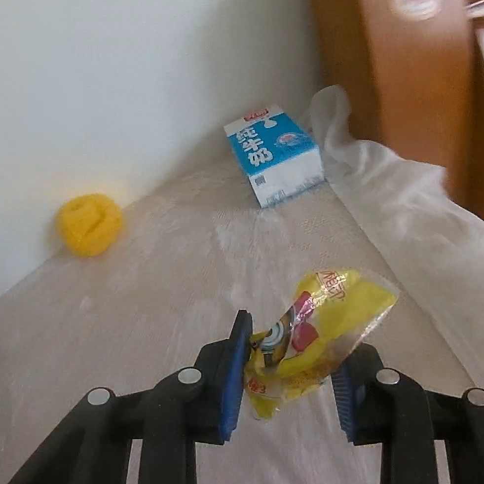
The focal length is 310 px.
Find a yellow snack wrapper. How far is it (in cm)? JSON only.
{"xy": [313, 339], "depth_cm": 9.2}
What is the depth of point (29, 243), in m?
0.281
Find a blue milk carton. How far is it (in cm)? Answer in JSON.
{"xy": [276, 156], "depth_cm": 21.9}
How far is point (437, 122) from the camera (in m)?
0.237
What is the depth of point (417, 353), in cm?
14.9
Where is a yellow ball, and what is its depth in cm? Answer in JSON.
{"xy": [90, 225], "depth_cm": 24.5}
